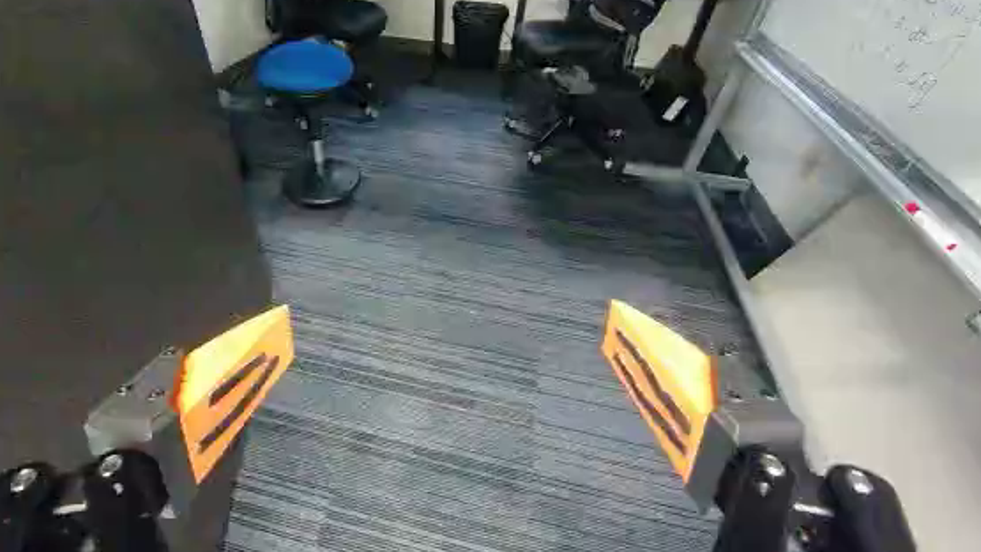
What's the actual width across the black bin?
1.1ft
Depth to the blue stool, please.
4.5ft
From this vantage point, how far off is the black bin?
9.1ft
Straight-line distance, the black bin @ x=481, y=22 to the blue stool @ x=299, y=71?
5.8ft
